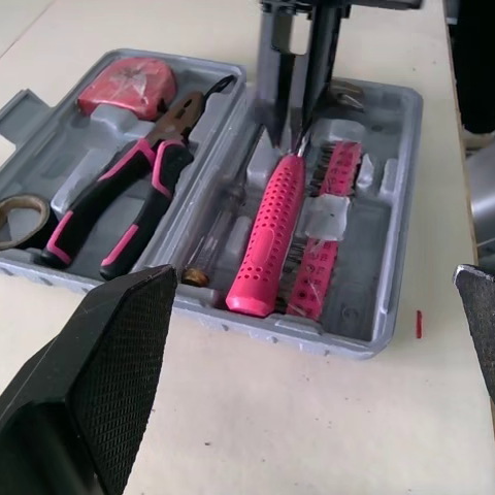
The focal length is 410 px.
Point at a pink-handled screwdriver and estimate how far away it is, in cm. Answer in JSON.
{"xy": [269, 231], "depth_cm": 21.8}
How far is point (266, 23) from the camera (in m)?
0.21
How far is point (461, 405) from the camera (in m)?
0.19
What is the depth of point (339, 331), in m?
0.20
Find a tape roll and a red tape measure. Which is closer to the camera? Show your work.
Tape roll: at (11, 221), depth ≈ 24.3 cm
Red tape measure: at (125, 81), depth ≈ 29.6 cm
Compare the depths: 24.3 < 29.6
Closer: tape roll
